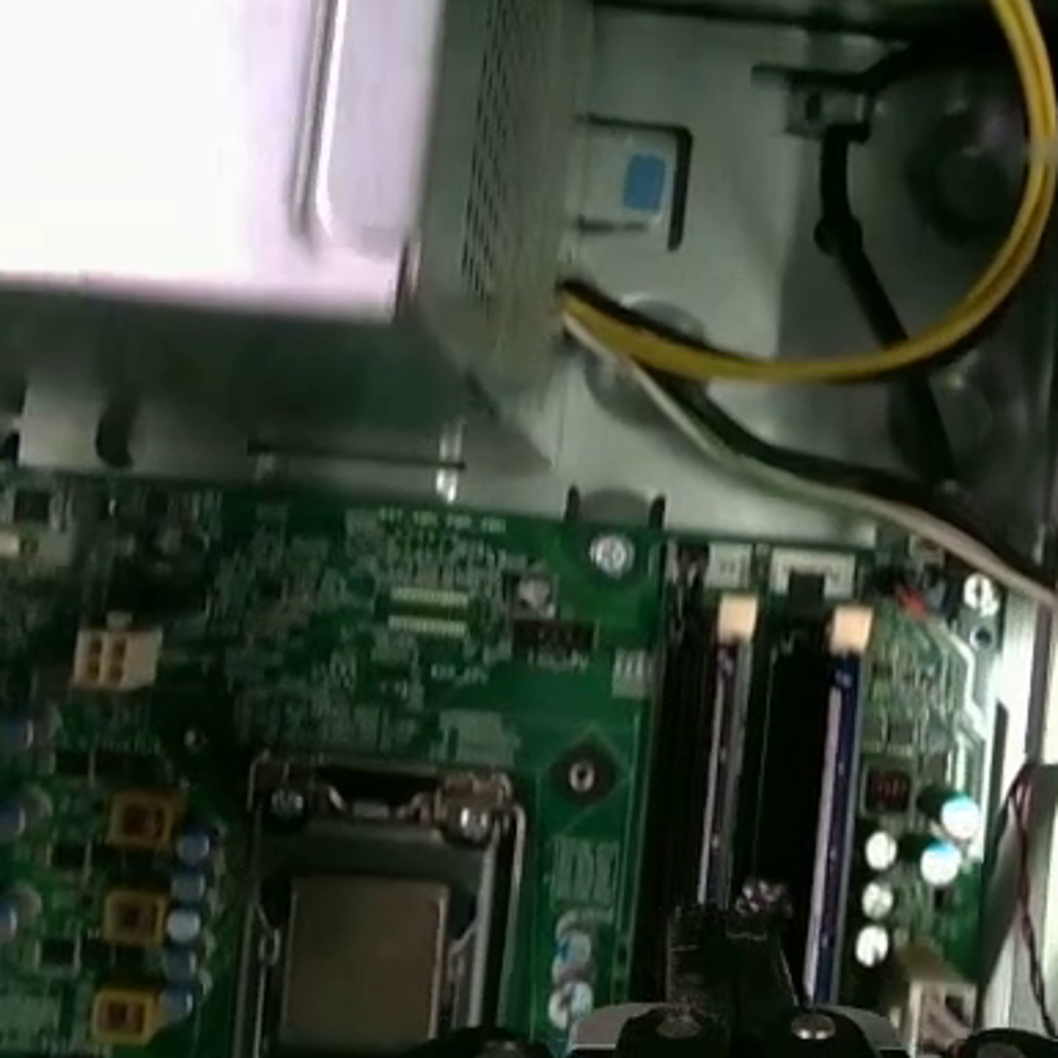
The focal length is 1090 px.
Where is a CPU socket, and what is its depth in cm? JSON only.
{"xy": [380, 867], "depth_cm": 20.6}
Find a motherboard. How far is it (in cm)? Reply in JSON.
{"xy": [204, 798], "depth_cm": 20.9}
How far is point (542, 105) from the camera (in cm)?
14.2
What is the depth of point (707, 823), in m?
0.21
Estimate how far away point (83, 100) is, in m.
0.07
